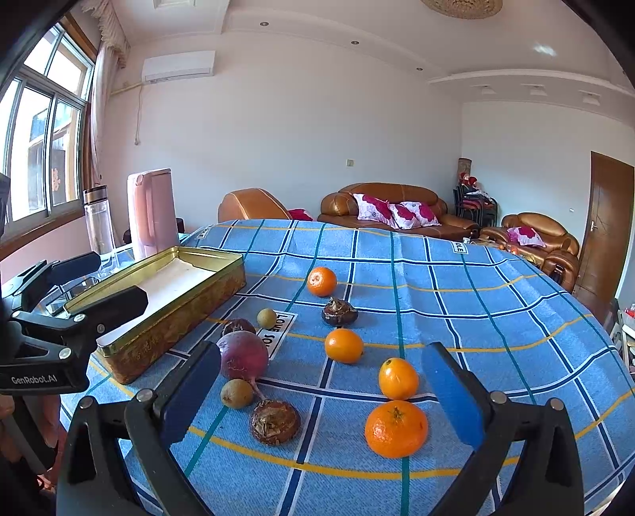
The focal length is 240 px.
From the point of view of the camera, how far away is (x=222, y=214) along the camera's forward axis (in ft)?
6.079

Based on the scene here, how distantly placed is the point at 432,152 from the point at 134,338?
14.050 feet

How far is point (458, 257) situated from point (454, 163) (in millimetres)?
4356

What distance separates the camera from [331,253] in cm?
49.7

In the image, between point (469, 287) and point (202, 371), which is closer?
point (202, 371)

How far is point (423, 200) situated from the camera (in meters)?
3.127

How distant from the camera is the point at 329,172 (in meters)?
2.798

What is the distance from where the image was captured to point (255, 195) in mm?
1538

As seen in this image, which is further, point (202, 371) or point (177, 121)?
point (177, 121)

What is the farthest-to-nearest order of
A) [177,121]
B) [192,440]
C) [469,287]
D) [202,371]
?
[177,121]
[469,287]
[192,440]
[202,371]

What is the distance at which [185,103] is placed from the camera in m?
1.776

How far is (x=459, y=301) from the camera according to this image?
35.4cm

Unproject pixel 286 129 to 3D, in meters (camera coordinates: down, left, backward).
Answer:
(-1.621, 0.384, -2.384)

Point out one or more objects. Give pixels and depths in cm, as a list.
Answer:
- tablecloth (457, 278): 40.8 cm

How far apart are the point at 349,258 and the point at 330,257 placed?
3.8 cm

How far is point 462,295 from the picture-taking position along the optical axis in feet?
1.203

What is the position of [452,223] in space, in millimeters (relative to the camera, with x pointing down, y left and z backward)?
(-688, -1836, -2986)

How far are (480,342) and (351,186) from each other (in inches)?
113.66
